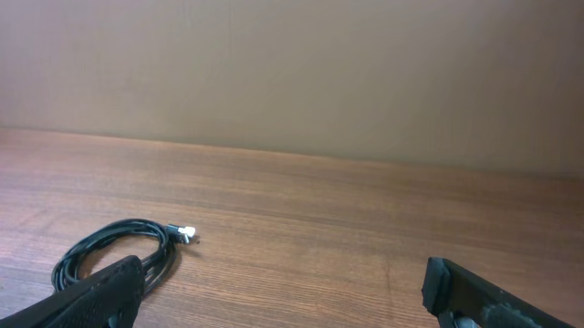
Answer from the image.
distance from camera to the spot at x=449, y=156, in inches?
24.0in

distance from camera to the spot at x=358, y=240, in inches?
15.5in

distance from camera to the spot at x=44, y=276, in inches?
12.5in

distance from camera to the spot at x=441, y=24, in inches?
20.2in

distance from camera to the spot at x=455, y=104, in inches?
22.3in

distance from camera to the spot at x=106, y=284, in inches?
2.9in

